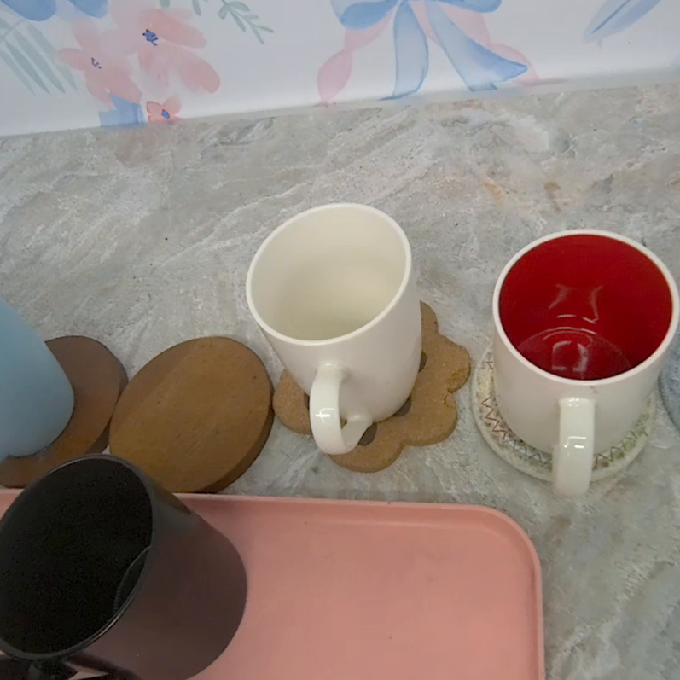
How broad is the white mug at (330, 271)? Reply in plain English. Around 2.8 inches, I'd say.
what's the real distance the black mug at (108, 574) to the white mug at (330, 271)
Reply in plain English. 7.7 inches
Give the depth of the black mug at (108, 574) relative to the camera. Reply in plain English. Its depth is about 12.3 inches.
